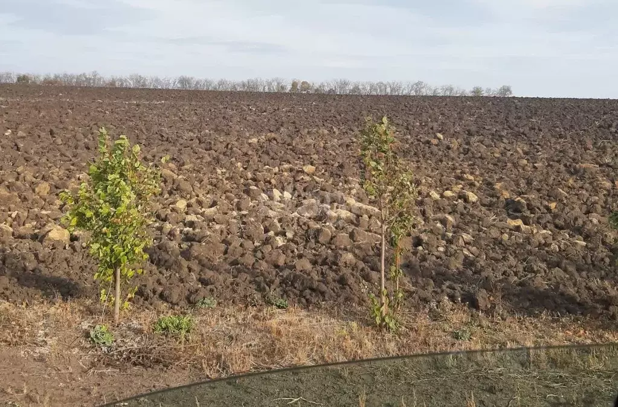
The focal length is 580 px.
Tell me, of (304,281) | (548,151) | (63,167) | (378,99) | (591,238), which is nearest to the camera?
(304,281)

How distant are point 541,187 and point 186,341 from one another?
1011 cm

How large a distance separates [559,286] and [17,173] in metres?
11.7

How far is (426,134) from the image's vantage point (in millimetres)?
19891

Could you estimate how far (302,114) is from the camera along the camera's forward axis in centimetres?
2412

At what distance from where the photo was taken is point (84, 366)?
677 cm

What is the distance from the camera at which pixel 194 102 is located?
2809 cm

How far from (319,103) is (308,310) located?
71.1ft

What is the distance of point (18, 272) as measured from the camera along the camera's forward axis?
29.6 ft

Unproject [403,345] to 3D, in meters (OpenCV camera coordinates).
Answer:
(1.20, 1.80, 7.41)

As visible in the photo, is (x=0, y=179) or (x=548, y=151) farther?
(x=548, y=151)

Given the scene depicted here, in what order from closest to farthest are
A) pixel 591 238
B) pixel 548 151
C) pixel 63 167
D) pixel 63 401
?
pixel 63 401 < pixel 591 238 < pixel 63 167 < pixel 548 151

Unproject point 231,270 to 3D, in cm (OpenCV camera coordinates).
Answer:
(-127, 109, 950)

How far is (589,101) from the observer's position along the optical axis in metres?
30.1

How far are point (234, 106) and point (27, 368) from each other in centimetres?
2094

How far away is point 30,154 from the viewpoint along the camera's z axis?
600 inches

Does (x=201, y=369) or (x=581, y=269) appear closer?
(x=201, y=369)

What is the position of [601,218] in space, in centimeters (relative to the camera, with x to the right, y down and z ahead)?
(611, 31, 1220)

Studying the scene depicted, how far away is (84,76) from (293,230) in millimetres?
72891

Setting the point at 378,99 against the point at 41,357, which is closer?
the point at 41,357

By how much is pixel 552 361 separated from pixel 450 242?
13.3ft

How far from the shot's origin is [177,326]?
7.45m

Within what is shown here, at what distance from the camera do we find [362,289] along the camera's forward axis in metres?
8.94
